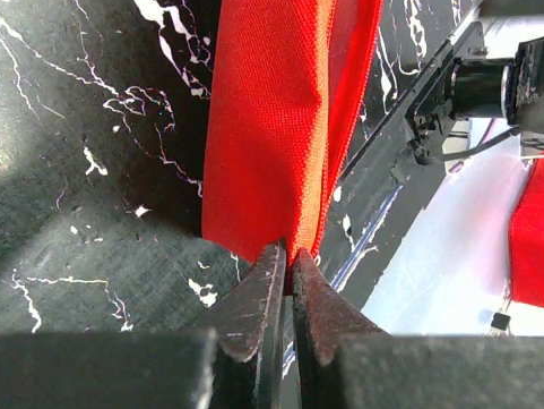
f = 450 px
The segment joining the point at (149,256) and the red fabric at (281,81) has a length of 13.3 centimeters.
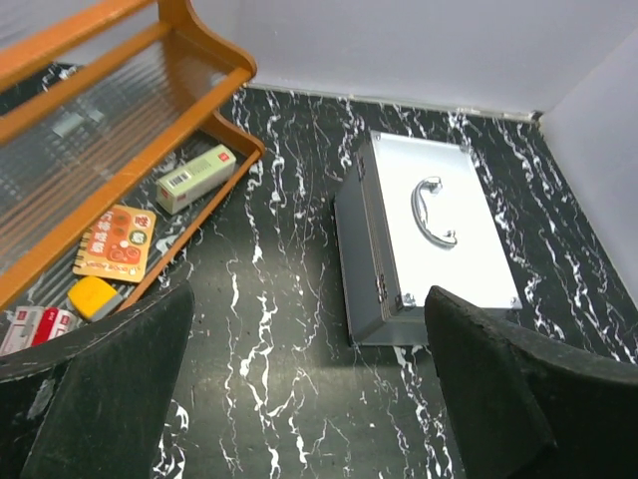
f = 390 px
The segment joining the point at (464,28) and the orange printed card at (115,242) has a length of 72.3 centimeters.
